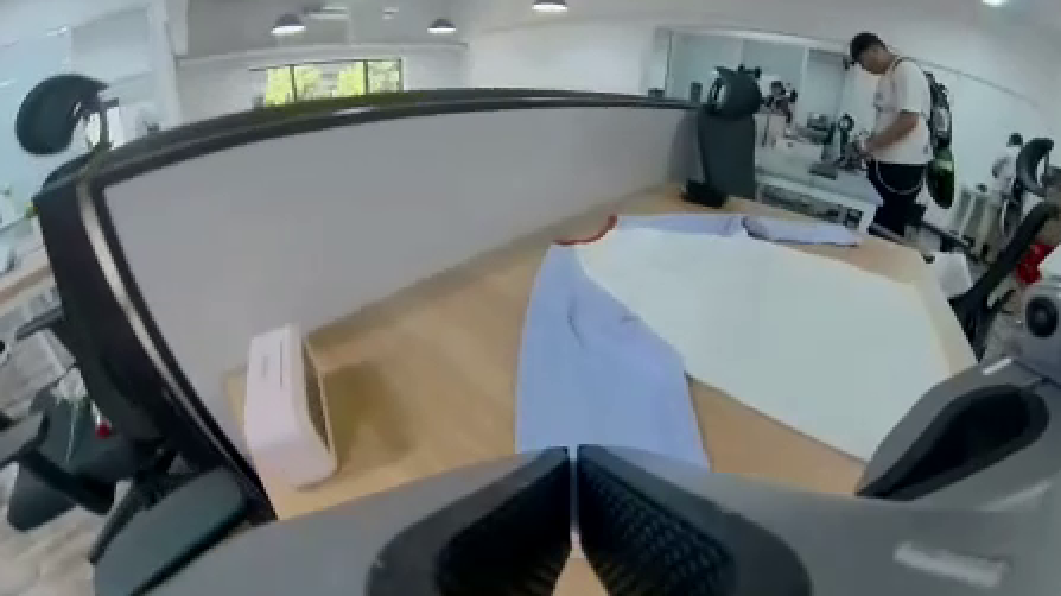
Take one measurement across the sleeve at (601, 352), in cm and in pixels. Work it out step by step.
Real span ~ 17.9 cm
Opposite edges: (520, 346), (683, 360)
Span in pixels = sqrt((683 - 520)**2 + (360 - 346)**2) = 164 px
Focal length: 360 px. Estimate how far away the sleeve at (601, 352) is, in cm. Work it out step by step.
Distance = focal length * real span / span in pixels = 360 * 17.9 / 164 = 39.3 cm
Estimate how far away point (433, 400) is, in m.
0.324
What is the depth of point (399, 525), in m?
0.060
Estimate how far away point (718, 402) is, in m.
0.332
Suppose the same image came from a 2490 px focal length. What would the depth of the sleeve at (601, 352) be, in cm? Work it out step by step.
Distance = focal length * real span / span in pixels = 2490 * 17.9 / 164 = 271.8 cm
